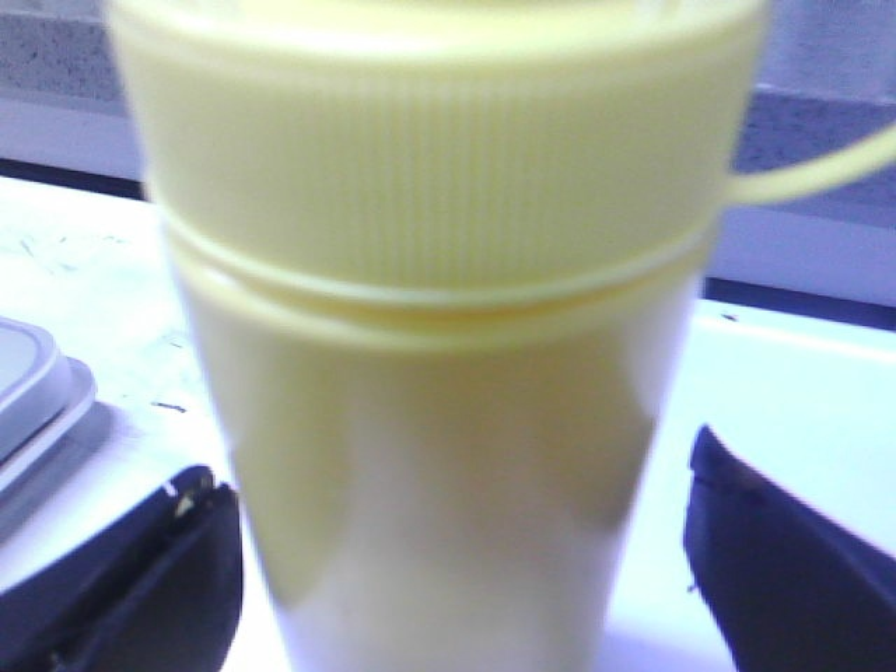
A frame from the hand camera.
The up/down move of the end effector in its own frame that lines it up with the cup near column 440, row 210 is 5 centimetres up.
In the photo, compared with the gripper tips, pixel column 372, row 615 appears lower.
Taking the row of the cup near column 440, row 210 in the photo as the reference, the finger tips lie below it.
